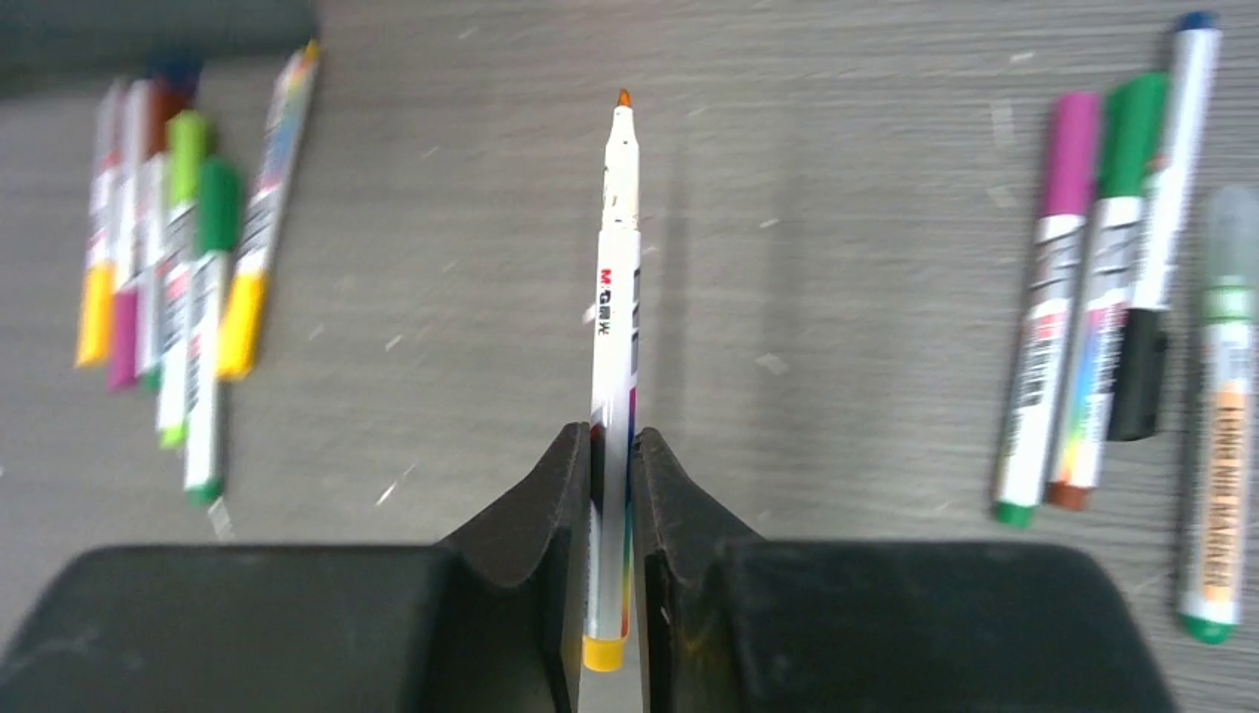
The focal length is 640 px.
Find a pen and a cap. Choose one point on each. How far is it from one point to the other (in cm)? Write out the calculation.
Pen: pixel (1025, 467), depth ≈ 19.4 cm
Cap: pixel (220, 199), depth ≈ 26.2 cm
Gap across the image ≈ 30.4 cm
Depth gap = 26.2 - 19.4 = 6.8 cm
Straight-line distance = √(gap across the image² + depth gap²) = √(30.4² + 6.8²) = 31.2 cm
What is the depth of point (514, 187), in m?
0.247
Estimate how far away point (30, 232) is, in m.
0.289
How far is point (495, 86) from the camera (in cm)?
25.5
